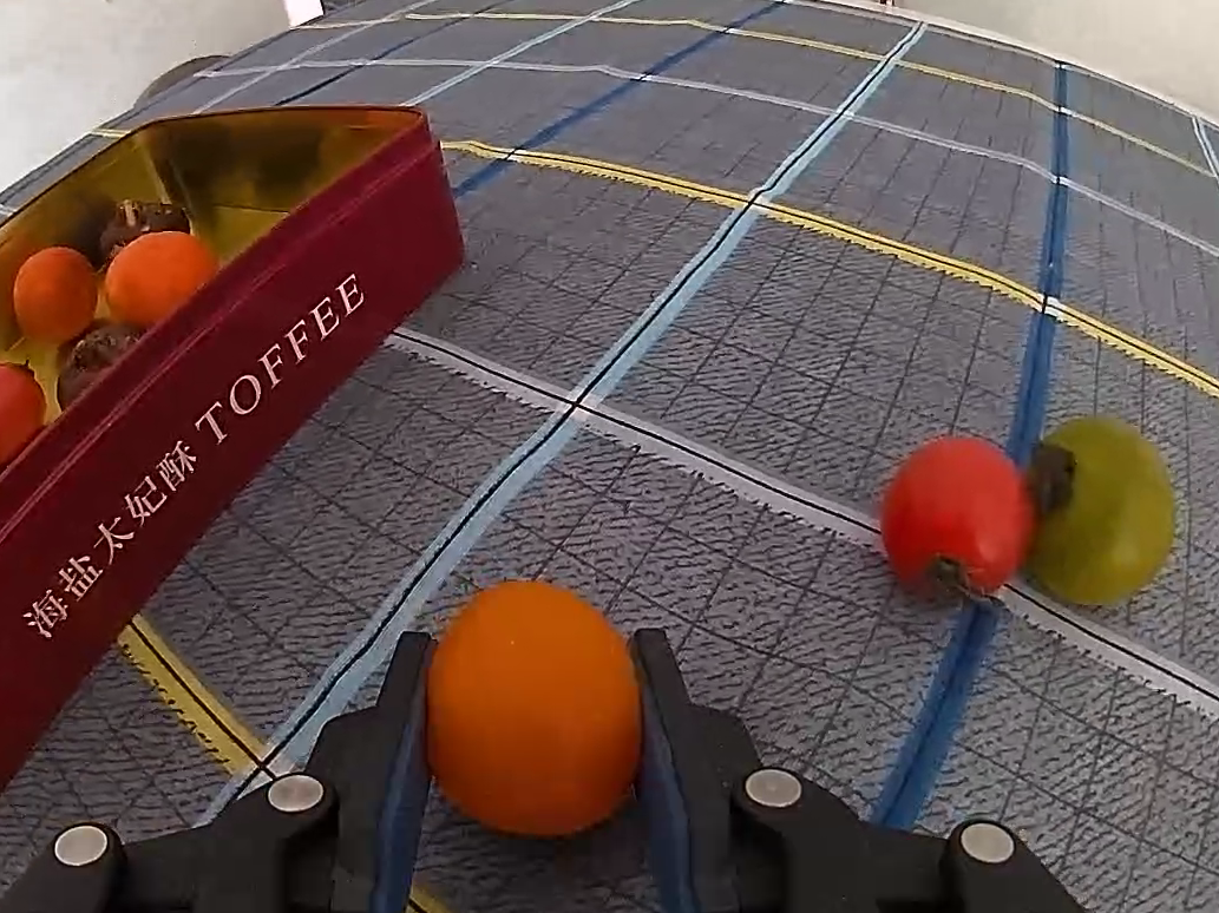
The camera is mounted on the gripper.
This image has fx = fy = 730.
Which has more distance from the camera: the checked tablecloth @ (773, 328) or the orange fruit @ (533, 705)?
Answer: The checked tablecloth
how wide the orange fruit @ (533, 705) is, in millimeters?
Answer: 30 mm
